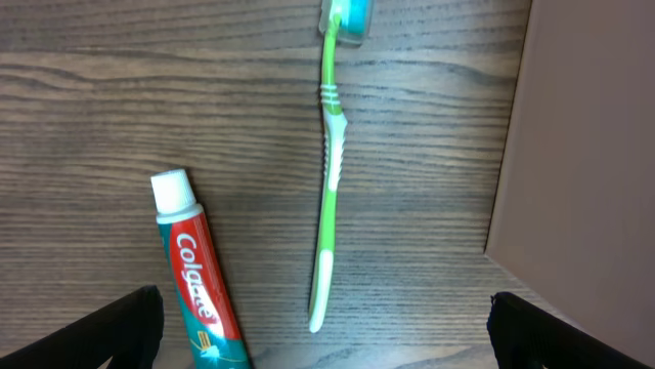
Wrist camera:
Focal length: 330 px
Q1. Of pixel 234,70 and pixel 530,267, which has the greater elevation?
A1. pixel 530,267

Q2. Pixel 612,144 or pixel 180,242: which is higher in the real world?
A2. pixel 612,144

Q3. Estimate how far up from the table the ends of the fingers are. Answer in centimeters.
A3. 8.5 cm

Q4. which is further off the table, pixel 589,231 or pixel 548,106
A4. pixel 589,231

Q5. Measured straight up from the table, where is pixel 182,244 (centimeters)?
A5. 2.0 cm

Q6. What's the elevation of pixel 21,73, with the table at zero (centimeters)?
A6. 0.0 cm

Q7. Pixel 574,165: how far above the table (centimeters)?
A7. 5.1 cm

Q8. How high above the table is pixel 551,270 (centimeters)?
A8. 5.1 cm

